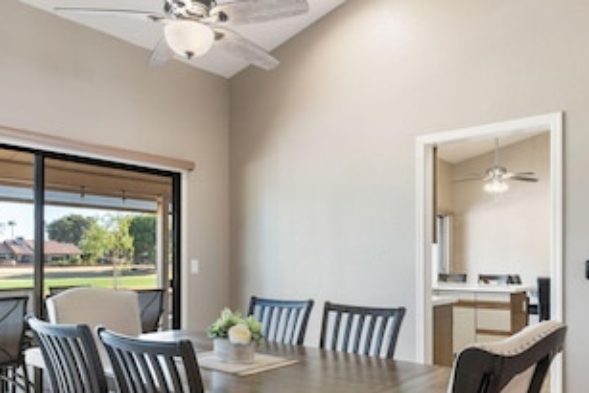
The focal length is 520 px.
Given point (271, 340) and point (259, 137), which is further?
point (259, 137)

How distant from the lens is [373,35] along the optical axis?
13.6 feet

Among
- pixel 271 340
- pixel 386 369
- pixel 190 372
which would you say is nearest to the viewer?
pixel 190 372

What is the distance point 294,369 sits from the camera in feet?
7.35

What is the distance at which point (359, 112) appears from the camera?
4.15 m

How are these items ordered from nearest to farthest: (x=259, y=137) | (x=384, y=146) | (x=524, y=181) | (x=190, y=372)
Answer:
(x=190, y=372) < (x=384, y=146) < (x=259, y=137) < (x=524, y=181)

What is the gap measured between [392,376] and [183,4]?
185 cm

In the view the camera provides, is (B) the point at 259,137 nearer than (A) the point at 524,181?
Yes

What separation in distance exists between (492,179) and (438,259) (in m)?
1.86

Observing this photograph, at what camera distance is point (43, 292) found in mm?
3774

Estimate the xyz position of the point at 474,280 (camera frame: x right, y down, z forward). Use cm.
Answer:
(277, 132, 786)

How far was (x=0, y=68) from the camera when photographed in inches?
141

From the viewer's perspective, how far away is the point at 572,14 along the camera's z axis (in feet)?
10.5

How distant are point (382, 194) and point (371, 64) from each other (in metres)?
1.01

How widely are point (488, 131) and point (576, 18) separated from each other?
0.78 meters

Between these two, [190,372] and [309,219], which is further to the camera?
[309,219]

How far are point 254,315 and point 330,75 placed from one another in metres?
2.08

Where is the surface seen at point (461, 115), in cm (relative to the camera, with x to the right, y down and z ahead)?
(113, -52, 358)

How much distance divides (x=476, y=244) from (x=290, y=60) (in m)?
5.09

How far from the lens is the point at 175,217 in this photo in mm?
4718

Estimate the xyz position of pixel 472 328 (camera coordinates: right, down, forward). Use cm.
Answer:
(199, 149, 564)

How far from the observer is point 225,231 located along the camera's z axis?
197 inches

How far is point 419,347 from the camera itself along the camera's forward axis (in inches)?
143
